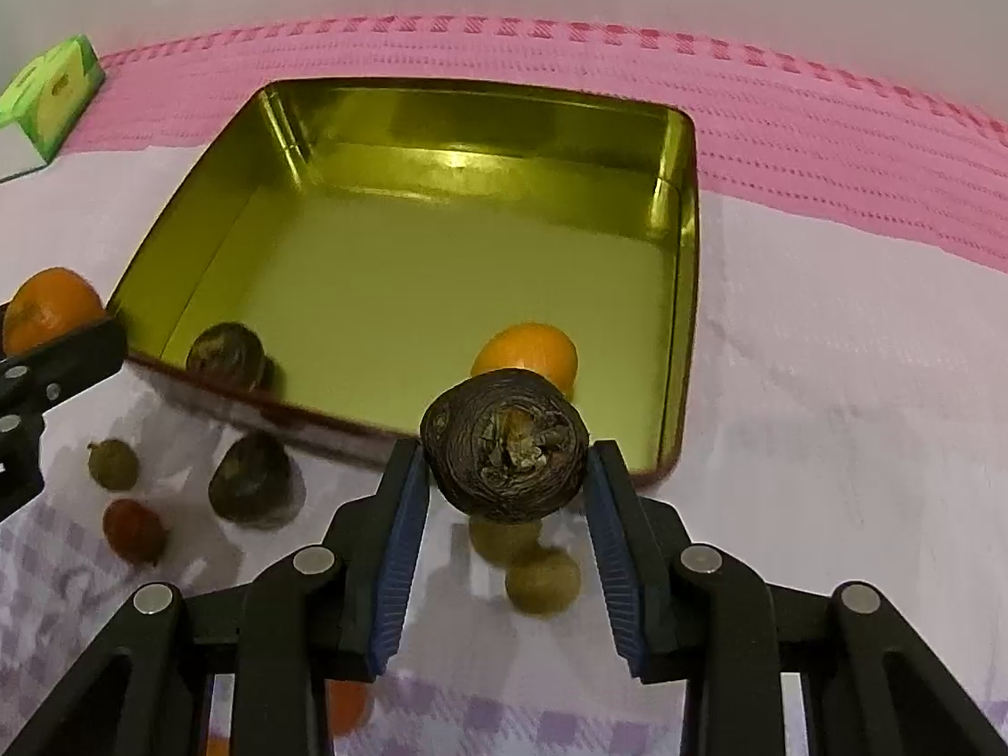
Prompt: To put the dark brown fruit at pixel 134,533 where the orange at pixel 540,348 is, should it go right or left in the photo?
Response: right

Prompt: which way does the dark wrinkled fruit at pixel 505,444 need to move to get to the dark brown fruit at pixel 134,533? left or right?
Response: left

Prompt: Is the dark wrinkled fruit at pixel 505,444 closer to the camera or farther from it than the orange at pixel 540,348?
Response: closer

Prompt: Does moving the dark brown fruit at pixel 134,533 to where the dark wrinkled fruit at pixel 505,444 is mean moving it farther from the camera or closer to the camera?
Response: closer

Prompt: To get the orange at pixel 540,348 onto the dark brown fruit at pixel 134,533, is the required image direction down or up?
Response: down

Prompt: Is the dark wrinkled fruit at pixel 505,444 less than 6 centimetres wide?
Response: yep

